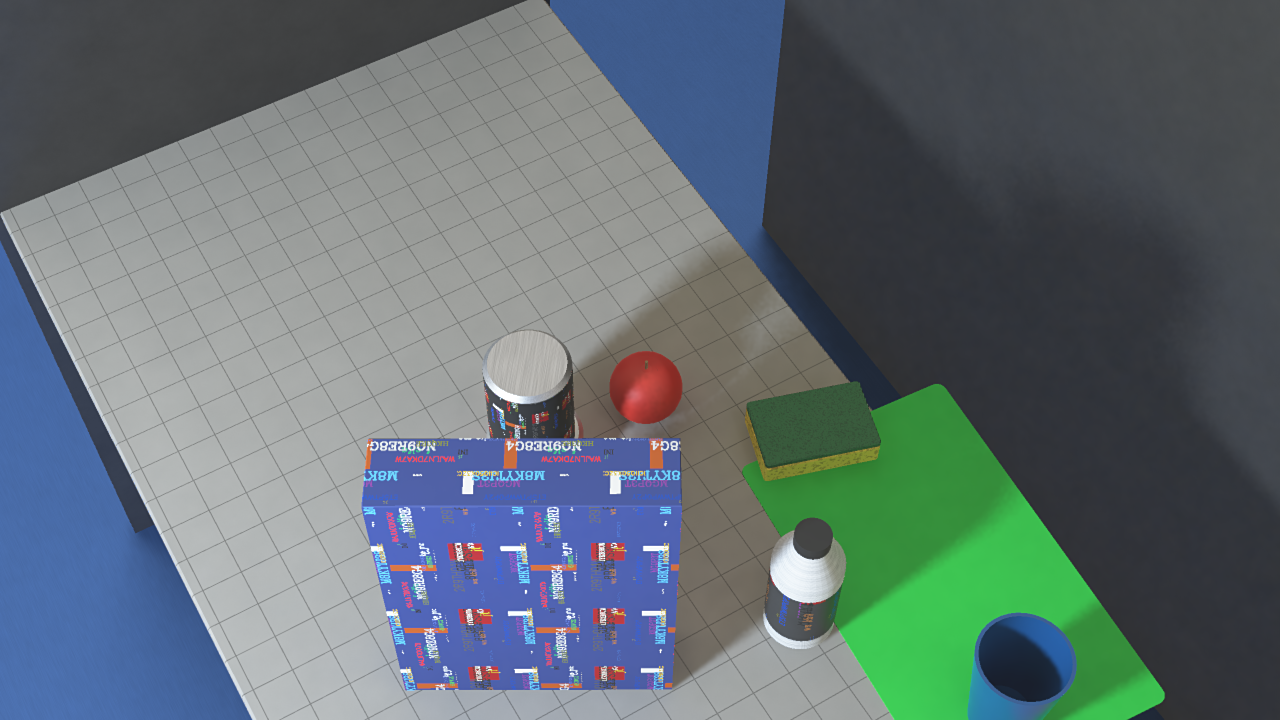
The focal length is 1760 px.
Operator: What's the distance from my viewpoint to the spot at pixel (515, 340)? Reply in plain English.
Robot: That's 1.45 m.
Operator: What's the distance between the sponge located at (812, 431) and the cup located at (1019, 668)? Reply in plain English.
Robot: About 0.27 m.
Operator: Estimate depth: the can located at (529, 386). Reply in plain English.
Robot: Roughly 1.43 m.
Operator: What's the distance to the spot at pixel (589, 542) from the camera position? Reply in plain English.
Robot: About 1.23 m from the camera.
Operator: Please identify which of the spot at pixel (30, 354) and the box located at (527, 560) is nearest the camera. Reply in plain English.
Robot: It looks like the box located at (527, 560) is nearer.
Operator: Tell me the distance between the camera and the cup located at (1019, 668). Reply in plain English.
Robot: Roughly 1.41 m from the viewpoint.
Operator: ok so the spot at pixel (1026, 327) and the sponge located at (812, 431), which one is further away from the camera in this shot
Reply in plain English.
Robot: The spot at pixel (1026, 327).
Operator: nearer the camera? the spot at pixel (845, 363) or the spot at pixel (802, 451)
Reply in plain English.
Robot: That's the spot at pixel (802, 451).
